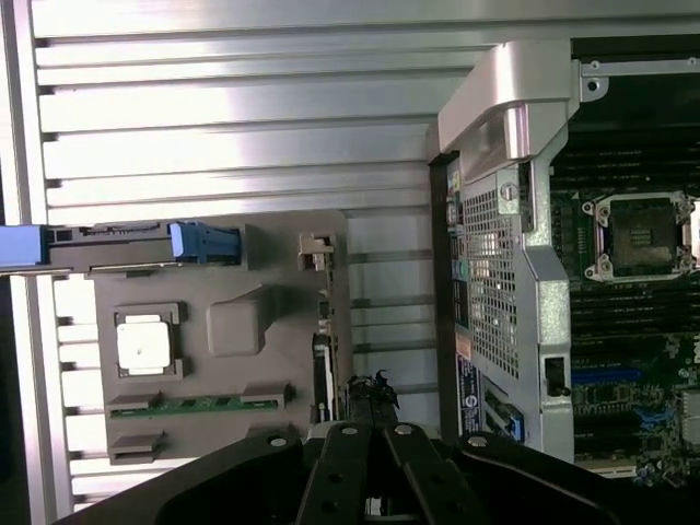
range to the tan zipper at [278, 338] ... not found
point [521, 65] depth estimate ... 21.0 cm
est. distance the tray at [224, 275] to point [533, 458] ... 31.2 cm
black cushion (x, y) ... not in this picture
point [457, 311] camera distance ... 35.5 cm
